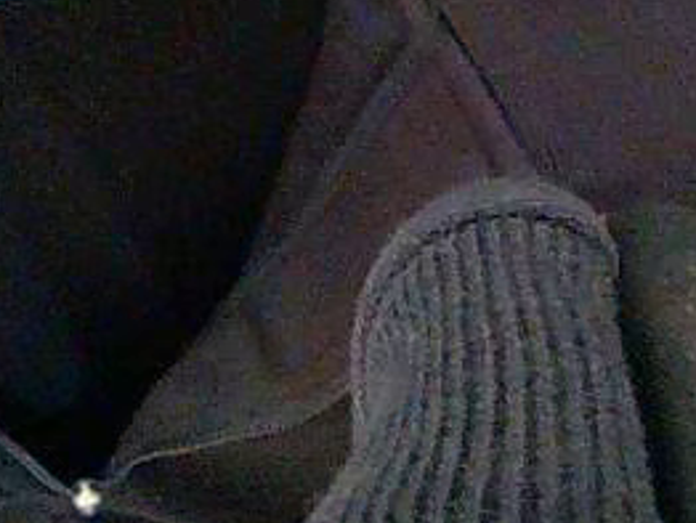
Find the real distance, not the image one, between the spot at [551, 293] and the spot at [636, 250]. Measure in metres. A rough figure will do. 0.01
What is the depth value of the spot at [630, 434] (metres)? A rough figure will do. 0.07
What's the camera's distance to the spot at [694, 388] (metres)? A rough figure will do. 0.07
